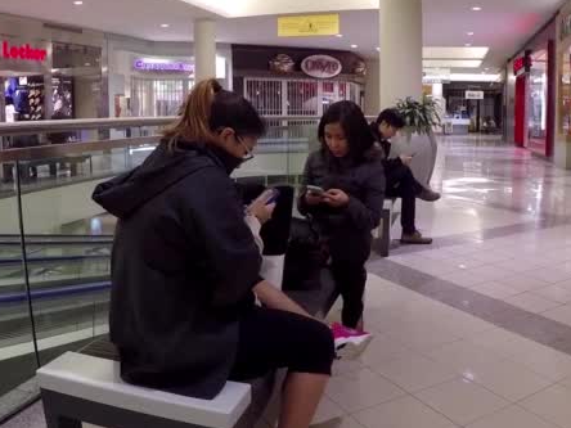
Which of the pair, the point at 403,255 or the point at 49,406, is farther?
the point at 403,255

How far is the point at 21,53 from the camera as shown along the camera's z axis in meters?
12.3

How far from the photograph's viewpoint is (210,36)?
12926 millimetres

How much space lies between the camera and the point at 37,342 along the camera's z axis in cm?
254

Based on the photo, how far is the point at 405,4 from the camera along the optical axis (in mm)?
8186

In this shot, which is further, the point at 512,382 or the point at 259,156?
the point at 259,156

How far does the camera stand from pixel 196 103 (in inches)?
66.3

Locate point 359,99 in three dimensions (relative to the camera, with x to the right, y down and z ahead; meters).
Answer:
(2.58, -4.01, 22.39)

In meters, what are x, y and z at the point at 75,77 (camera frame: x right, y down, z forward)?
(-4.95, -3.21, 14.65)

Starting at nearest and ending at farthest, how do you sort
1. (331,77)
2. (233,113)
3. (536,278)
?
(233,113), (536,278), (331,77)

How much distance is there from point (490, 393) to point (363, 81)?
66.7ft

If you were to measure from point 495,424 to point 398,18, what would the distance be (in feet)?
21.8

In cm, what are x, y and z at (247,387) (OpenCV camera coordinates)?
(-10, 44, 162)

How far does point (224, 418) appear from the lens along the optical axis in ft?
4.90

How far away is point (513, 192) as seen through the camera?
9653 millimetres

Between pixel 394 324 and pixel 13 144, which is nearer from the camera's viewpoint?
pixel 13 144

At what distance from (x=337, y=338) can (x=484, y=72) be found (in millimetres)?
36514

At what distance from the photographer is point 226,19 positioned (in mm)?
13164

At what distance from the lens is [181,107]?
177 cm

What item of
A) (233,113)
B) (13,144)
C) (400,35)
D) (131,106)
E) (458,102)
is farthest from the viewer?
(458,102)

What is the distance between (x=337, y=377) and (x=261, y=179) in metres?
2.98

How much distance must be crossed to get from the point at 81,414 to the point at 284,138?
4.59 metres

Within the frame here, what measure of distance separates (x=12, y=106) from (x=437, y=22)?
9272 mm
